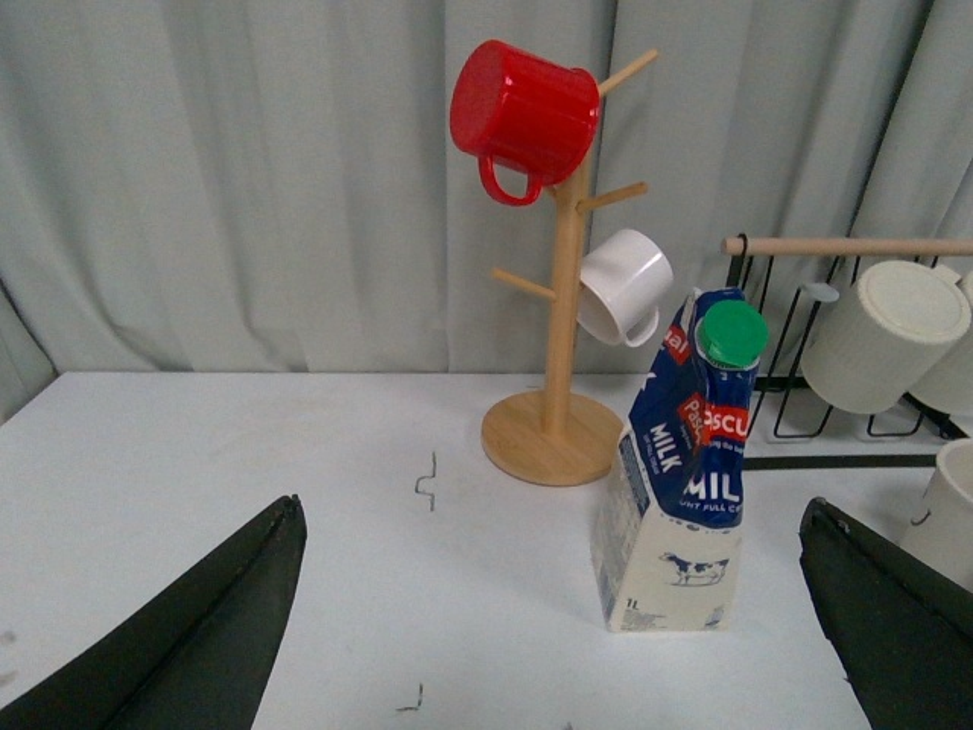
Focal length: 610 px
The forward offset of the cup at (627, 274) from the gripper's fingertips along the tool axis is 14 inches.
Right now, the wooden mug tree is 16 inches from the gripper tips.
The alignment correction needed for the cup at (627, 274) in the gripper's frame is 4 inches to the right and 4 inches down.
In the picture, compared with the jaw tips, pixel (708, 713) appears lower.
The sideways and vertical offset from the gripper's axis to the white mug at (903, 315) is 11 inches to the right and 4 inches down.
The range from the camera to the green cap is 11 inches.
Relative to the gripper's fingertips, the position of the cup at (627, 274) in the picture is higher.
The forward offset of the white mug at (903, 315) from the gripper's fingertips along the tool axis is 12 inches.
